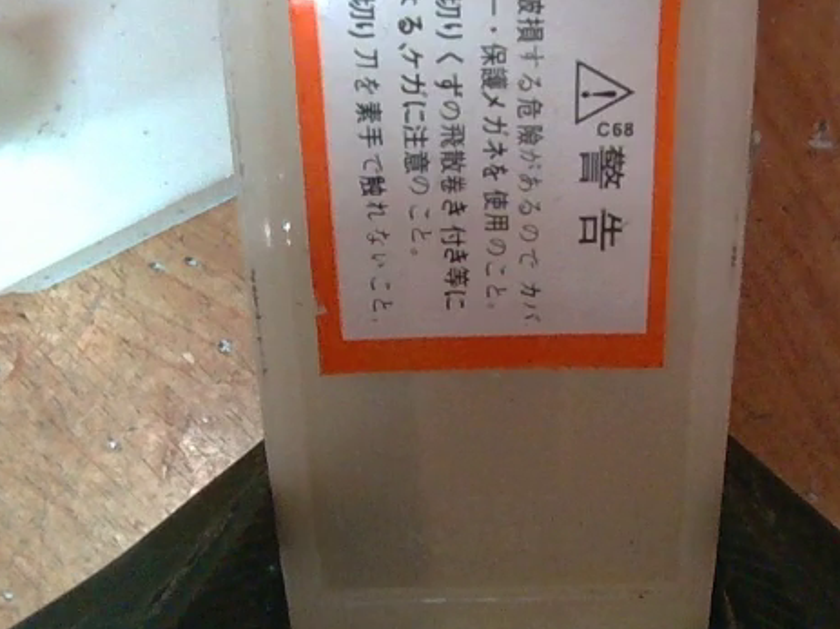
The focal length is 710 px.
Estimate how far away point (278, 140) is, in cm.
6.1
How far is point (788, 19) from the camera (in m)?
0.095
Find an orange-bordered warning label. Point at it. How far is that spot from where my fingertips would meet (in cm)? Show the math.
Where the fingertips would meet: pixel (502, 467), depth ≈ 9.5 cm
Orange-bordered warning label: pixel (485, 149), depth ≈ 6.1 cm
Forward = object depth - fingertip depth = 6.1 - 9.5 = -3.4 cm
Right of the fingertips ≈ -0.2 cm
Down from the fingertips ≈ -4.0 cm
Straight-line distance = sqrt(forward^2 + right^2 + down^2) = sqrt((-3.4)^2 + (-0.2)^2 + (-4.0)^2) = 5.3 cm
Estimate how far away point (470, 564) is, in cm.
7.0
